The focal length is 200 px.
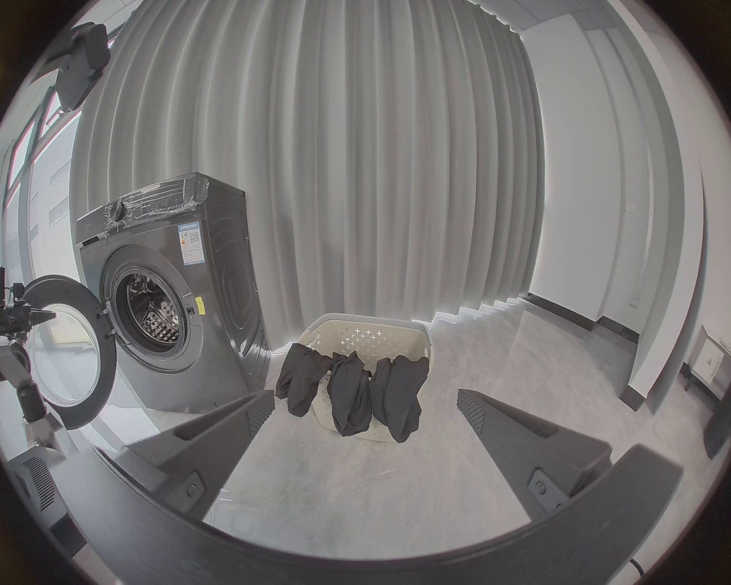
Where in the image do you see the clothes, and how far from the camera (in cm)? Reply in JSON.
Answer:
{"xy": [349, 384], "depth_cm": 44.5}

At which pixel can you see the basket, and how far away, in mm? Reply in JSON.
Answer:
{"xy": [366, 342], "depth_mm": 722}

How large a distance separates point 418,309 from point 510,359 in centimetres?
64.7

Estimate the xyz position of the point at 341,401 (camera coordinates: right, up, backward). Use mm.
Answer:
(-59, -268, -442)

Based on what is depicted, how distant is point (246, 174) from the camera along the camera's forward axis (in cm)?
70.0

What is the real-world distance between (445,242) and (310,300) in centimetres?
88.0

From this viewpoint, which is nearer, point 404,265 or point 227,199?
point 227,199

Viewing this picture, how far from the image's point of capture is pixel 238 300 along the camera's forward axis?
2.100 feet

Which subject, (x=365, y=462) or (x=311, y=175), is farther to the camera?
(x=311, y=175)

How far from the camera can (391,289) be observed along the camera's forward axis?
1166 mm

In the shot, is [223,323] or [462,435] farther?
[462,435]

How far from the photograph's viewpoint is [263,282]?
2.925 ft

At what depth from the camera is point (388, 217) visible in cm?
99.6

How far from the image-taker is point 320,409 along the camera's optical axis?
58.3 cm

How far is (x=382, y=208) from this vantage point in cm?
94.9

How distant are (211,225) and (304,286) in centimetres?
56.3

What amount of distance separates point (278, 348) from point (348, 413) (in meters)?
0.738

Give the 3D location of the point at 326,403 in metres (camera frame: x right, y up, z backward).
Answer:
(-0.121, -0.346, -0.556)

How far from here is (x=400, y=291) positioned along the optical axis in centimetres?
118.6
